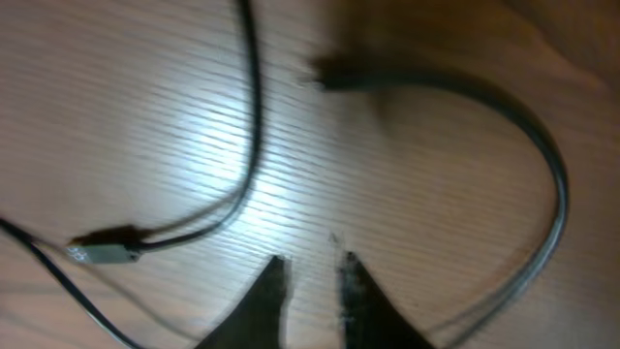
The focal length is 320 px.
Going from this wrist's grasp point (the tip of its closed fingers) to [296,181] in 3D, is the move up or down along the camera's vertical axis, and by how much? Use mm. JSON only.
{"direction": "up", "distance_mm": 31}

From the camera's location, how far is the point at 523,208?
5.60 inches

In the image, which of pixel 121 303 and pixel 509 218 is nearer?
pixel 509 218

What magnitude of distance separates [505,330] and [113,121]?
0.772 feet

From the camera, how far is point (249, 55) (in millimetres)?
117

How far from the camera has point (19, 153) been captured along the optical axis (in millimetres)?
143

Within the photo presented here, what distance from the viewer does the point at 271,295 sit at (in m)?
0.068

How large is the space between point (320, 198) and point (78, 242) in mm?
134

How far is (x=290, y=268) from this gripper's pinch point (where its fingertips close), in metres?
0.077

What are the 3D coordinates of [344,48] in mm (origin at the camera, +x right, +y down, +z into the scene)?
(14, -45, 114)

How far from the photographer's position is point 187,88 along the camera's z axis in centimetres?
12.4

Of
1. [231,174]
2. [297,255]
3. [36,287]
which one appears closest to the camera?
[231,174]

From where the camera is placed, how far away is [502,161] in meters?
0.131

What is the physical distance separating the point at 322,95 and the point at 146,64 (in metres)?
0.069

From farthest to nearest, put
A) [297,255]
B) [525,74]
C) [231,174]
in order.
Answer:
[297,255] > [231,174] > [525,74]

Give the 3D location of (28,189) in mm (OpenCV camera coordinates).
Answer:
(-137, 8, 153)

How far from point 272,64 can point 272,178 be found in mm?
50

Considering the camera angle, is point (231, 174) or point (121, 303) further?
point (121, 303)

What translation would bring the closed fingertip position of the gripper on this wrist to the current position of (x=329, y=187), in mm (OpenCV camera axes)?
(10, -28, 48)

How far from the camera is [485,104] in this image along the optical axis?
12.0 cm

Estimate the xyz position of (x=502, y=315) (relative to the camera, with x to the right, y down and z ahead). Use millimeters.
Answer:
(111, 81, 177)

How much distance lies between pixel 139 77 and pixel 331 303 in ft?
0.493

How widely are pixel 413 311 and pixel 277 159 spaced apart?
0.121 metres

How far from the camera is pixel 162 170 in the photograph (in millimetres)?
143

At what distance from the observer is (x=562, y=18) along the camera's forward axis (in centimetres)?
10.5

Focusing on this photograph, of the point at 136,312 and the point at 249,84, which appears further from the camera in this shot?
the point at 136,312

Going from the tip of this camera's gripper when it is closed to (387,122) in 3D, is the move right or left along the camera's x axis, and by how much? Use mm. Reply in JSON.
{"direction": "right", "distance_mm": 32}
